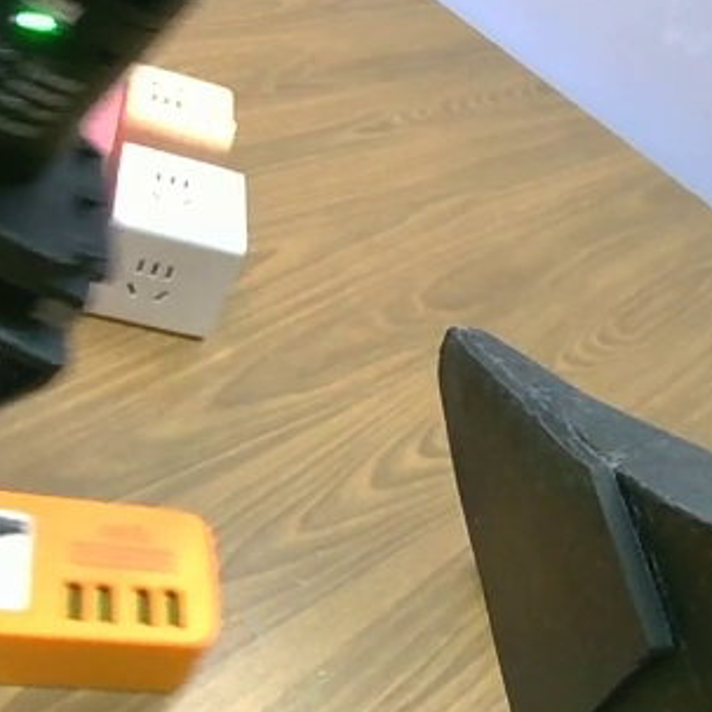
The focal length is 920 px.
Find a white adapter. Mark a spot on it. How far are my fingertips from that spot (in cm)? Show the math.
Where the fingertips would meet: at (209, 346), depth ≈ 14.9 cm
White adapter: at (179, 233), depth ≈ 38.8 cm
Ahead = object depth - fingertip depth = 38.8 - 14.9 = 23.9 cm
Right of the fingertips ≈ -2.2 cm
Down from the fingertips ≈ -2.1 cm
Distance = √(ahead² + right² + down²) = √(23.9² + (-2.2)² + (-2.1)²) = 24.1 cm
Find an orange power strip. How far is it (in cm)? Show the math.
Position in the image: (59, 590)
Opposite edges: (66, 687), (78, 501)
Apparent size = √((78 - 66)² + (687 - 501)²) = 186 px
Physical size ≈ 5.6 cm
Distance = focal length · physical size / apparent size = 920 · 5.6 / 186 = 27.7 cm
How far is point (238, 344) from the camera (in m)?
0.434
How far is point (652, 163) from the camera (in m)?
0.769
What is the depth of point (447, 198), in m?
0.603
